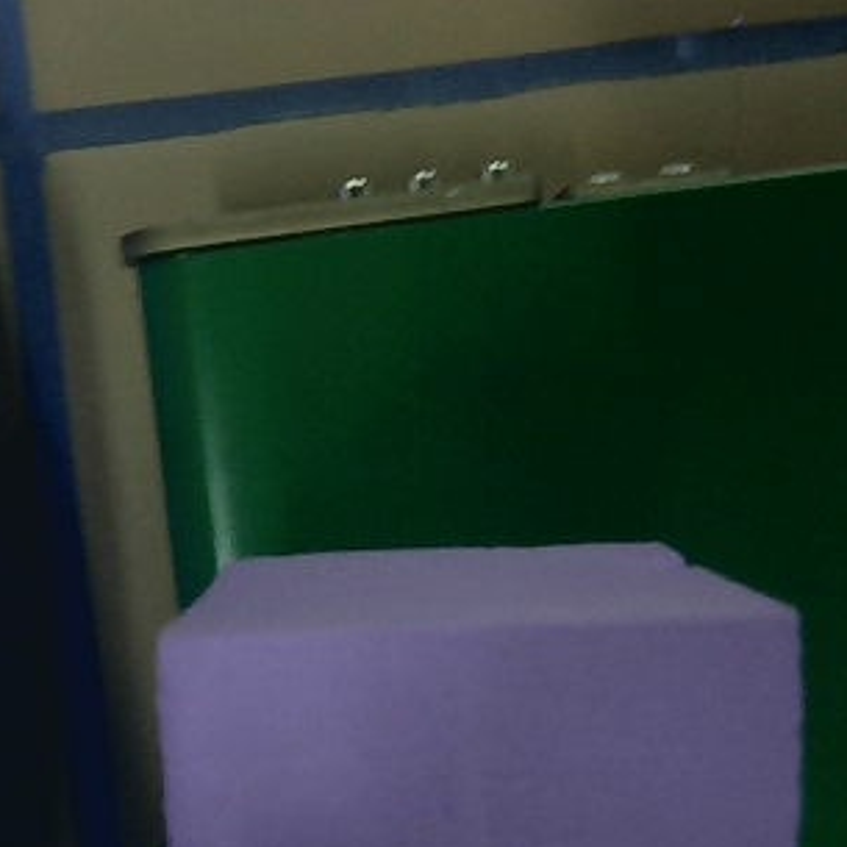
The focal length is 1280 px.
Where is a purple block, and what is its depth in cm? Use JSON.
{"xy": [487, 781], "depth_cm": 12.2}
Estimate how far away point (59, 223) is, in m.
0.312
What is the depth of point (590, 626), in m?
0.121
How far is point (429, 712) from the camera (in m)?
0.122
